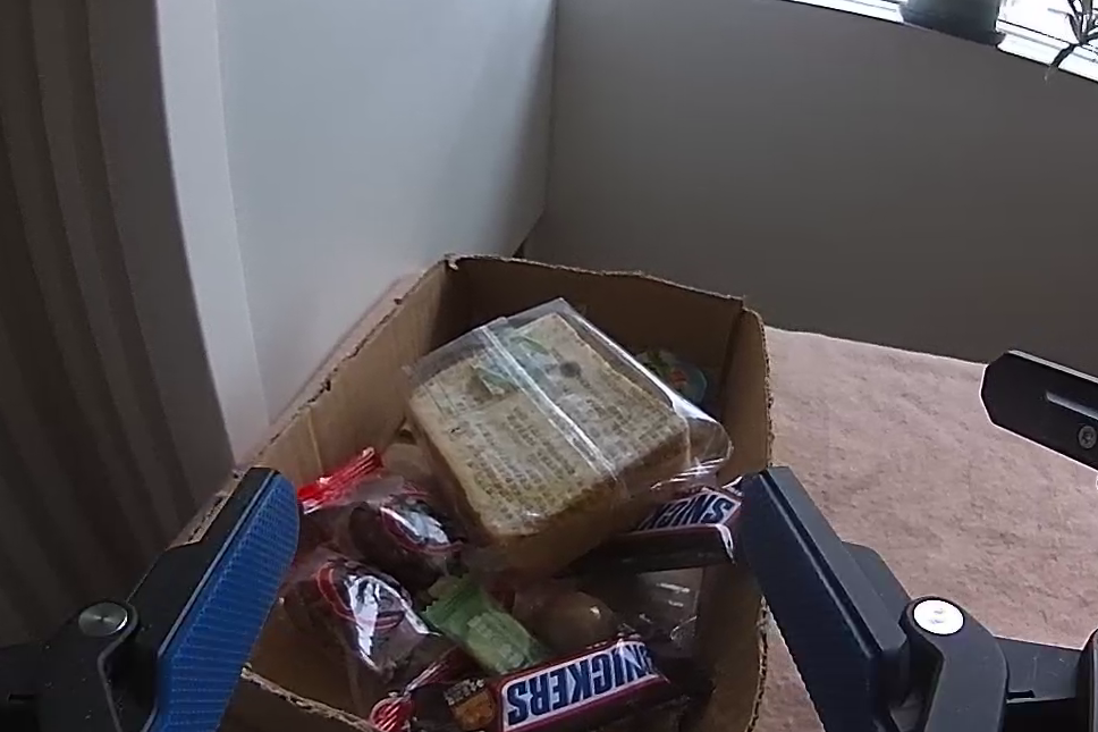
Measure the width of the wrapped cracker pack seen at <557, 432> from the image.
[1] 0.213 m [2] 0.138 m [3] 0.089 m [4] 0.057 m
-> 3
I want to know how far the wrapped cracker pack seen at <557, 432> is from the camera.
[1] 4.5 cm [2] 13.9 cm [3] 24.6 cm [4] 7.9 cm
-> 3
